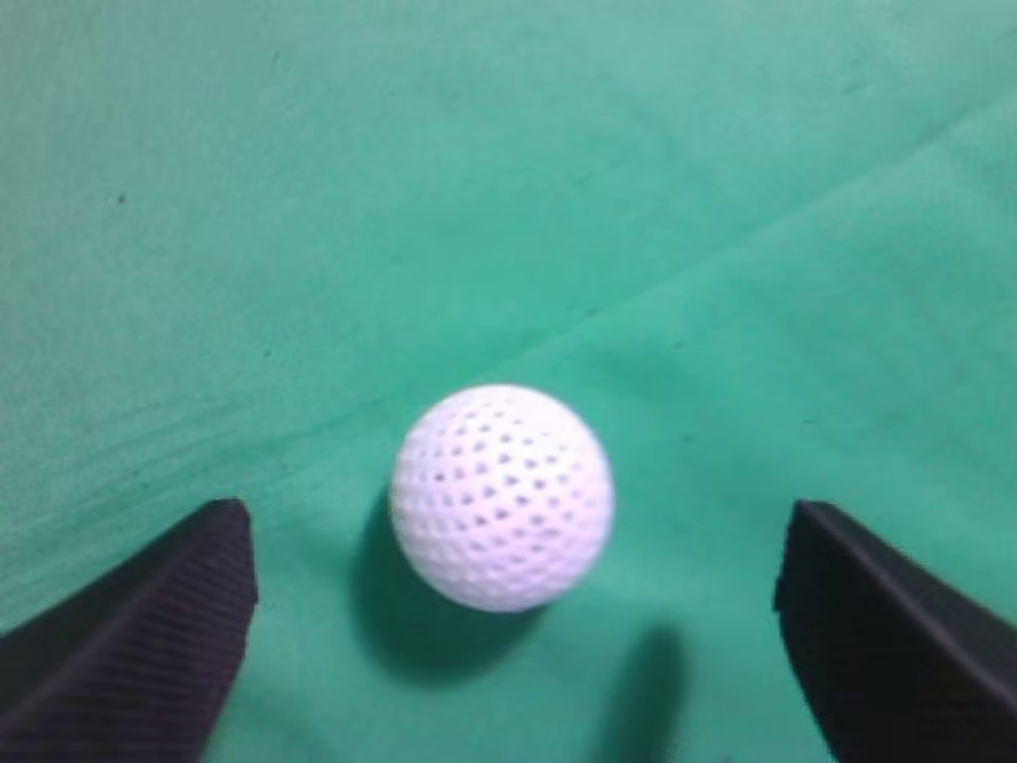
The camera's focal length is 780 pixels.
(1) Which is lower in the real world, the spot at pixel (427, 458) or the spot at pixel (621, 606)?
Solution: The spot at pixel (621, 606).
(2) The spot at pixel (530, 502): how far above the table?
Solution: 1.6 inches.
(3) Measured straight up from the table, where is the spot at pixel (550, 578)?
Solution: 1.4 inches.
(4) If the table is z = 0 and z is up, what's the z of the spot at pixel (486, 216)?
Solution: 0.0 inches.
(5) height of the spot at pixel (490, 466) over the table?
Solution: 1.6 inches.
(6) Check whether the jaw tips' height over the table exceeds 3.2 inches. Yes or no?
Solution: No.
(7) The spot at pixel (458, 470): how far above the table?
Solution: 1.5 inches.
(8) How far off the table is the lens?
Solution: 6.6 inches.
